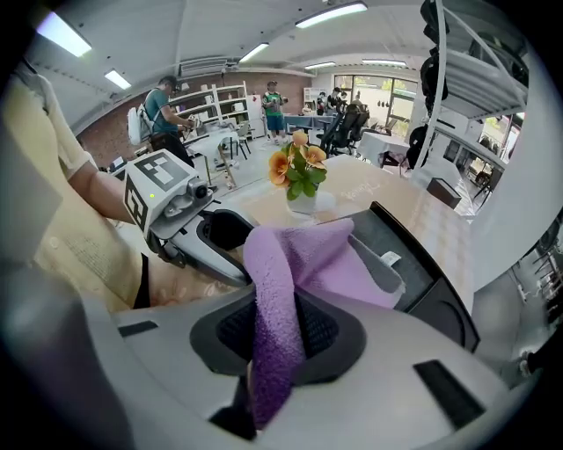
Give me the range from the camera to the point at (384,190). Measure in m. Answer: 0.354
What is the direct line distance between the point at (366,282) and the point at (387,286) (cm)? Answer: 2.6
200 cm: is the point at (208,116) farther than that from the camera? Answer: yes
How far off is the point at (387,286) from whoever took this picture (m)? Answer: 0.112
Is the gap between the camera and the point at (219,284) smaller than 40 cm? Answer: yes
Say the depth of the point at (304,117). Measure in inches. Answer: 86.0
